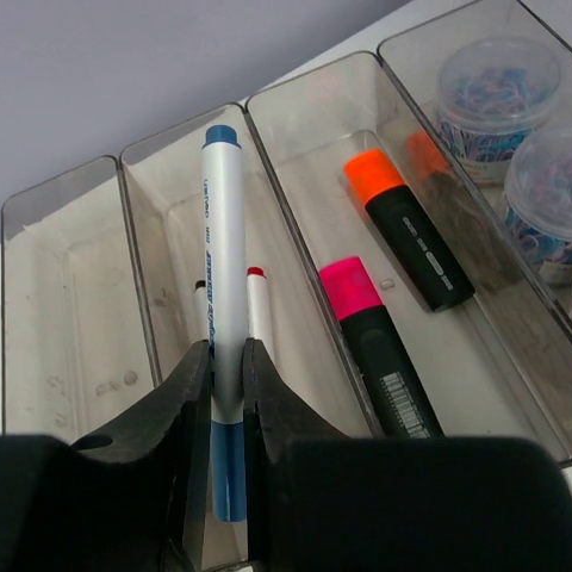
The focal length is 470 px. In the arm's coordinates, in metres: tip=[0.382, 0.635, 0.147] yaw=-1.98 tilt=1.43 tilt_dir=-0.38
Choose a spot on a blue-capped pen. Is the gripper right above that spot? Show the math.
Blue-capped pen: pixel (224, 238)
Going straight down, the gripper lands at: (230, 350)
Gap right in the picture: about 0.004 m
Gap up in the picture: about 0.027 m
Picture right, in the arm's axes = (cos(yaw), sin(yaw)) = (cos(-1.98), sin(-1.98)) = (-0.398, -0.917)
Picture up, in the arm's axes = (-sin(yaw), cos(yaw)) = (0.917, -0.398)
Move = gap right * picture right + gap up * picture up = 0.004 * (-0.398, -0.917) + 0.027 * (0.917, -0.398) = (0.023, -0.014) m
Target = tip + move = (0.382, 0.635) + (0.023, -0.014) = (0.405, 0.621) m
Length of the move = sqrt(0.023^2 + (-0.014)^2) = 0.027 m
Lined up (within 0.02 m)? 0.027 >= 0.02, so no
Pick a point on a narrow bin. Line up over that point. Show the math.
Narrow bin: pixel (160, 269)
Going straight down, the gripper lands at: (230, 350)
Gap right in the picture: about -0.062 m
Gap up in the picture: about 0.088 m
Picture right, in the arm's axes = (cos(yaw), sin(yaw)) = (cos(-1.98), sin(-1.98)) = (-0.398, -0.917)
Picture up, in the arm's axes = (-sin(yaw), cos(yaw)) = (0.917, -0.398)
Move = gap right * picture right + gap up * picture up = -0.062 * (-0.398, -0.917) + 0.088 * (0.917, -0.398) = (0.105, 0.022) m
Target = tip + move = (0.382, 0.635) + (0.105, 0.022) = (0.487, 0.657) m
Length of the move = sqrt(0.105^2 + 0.022^2) = 0.107 m
Lined up before moving (within 0.02 m)? 0.107 >= 0.02, so no
